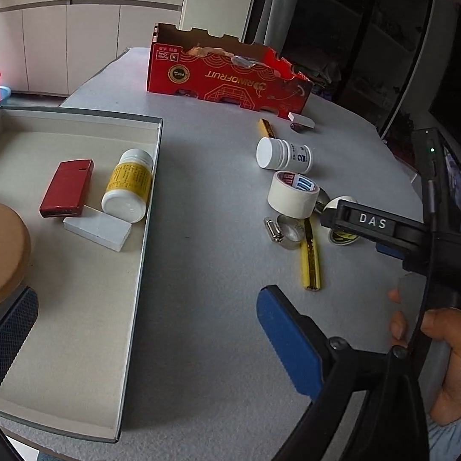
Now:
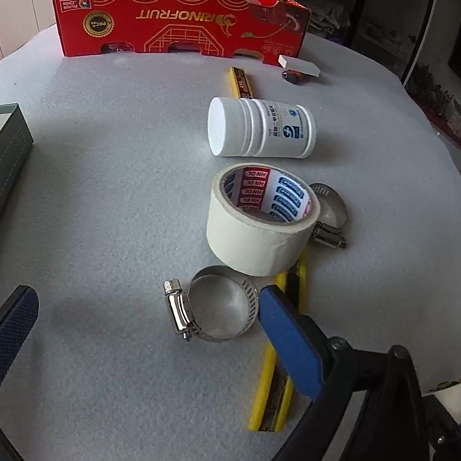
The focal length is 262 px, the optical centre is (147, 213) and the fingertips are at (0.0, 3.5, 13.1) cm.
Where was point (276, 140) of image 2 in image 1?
[294, 162]
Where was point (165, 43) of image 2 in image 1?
[218, 96]
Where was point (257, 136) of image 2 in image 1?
[285, 158]
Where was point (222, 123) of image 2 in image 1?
[270, 150]
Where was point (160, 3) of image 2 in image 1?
[222, 68]
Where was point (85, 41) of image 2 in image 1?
[166, 84]
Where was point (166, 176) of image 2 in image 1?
[239, 174]
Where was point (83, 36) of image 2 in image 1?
[166, 80]
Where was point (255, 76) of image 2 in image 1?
[274, 125]
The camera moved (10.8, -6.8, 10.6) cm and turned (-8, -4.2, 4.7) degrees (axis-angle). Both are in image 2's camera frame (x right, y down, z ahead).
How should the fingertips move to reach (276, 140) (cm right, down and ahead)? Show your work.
In image 1: (294, 162)
Lens distortion: too large to triangulate
Depth by eye: about 14.1 cm
Right of the camera: about 7.9 cm
Down from the camera: about -4.4 cm
From the fingertips = (right, down, depth) - fingertips = (7.9, -4.4, 14.1) - (0.0, 3.5, 13.1) = (7.9, -7.9, 1.0) cm
Between the fingers? no
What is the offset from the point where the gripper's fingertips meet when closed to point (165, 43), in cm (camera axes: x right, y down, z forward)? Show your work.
In image 1: (218, 96)
Lens distortion: too large to triangulate
Depth by eye: about 24.8 cm
Right of the camera: about 2.0 cm
Down from the camera: about -19.0 cm
From the fingertips = (right, down, depth) - fingertips = (2.0, -19.0, 24.8) - (0.0, 3.5, 13.1) = (2.0, -22.5, 11.7) cm
Between the fingers? no
